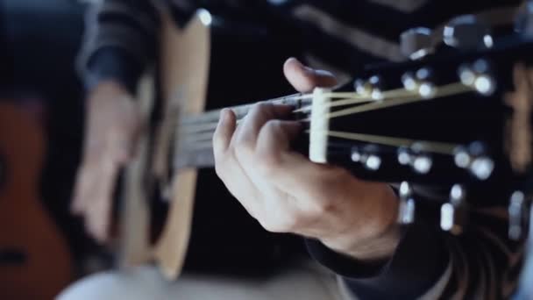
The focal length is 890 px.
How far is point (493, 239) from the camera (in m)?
0.832
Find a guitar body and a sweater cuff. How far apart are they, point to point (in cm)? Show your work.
Guitar body: at (157, 163), depth ≈ 128.1 cm
Sweater cuff: at (112, 68), depth ≈ 137.4 cm
Gap in the image plane ≈ 16.5 cm
Depth gap = 137.4 - 128.1 = 9.3 cm
Distance = √(gap in the image plane² + depth gap²) = √(16.5² + 9.3²) = 18.9 cm
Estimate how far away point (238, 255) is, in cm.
106.4
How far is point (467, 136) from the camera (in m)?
0.631
